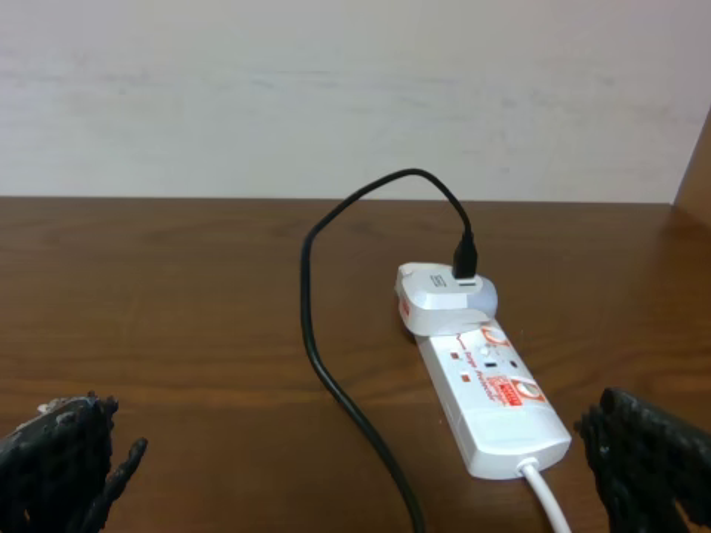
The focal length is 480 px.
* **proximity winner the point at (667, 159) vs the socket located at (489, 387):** socket located at (489, 387)
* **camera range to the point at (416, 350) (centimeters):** 38.0
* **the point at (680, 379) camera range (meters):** 0.377
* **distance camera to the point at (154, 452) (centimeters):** 28.1
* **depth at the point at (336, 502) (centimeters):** 26.3
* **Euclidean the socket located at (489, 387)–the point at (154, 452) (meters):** 0.211
